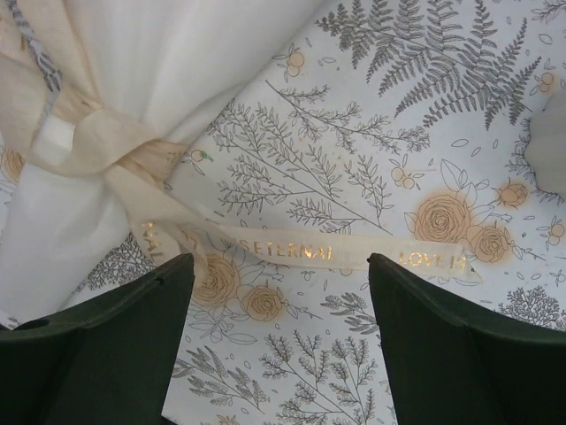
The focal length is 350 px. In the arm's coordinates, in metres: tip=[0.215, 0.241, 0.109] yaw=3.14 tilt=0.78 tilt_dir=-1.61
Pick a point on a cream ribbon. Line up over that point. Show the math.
Cream ribbon: at (117, 148)
Going straight down, the gripper lands at: (277, 231)
Gap right in the picture ≈ -0.080 m
Gap up in the picture ≈ 0.051 m
Picture right, in the arm's axes = (cos(yaw), sin(yaw)) = (cos(3.14), sin(3.14)) = (-1.000, 0.002)
Picture up, in the arm's axes = (-sin(yaw), cos(yaw)) = (-0.002, -1.000)
Move = gap right × picture right + gap up × picture up = -0.080 × (-1.000, 0.002) + 0.051 × (-0.002, -1.000) = (0.080, -0.051) m
Target = tip + move = (0.215, 0.241) + (0.080, -0.051) = (0.295, 0.190) m
Distance to move = √(0.080² + (-0.051)²) = 0.095 m
Lined up to begin with (within 0.02 m)? 0.095 ≥ 0.02, so no
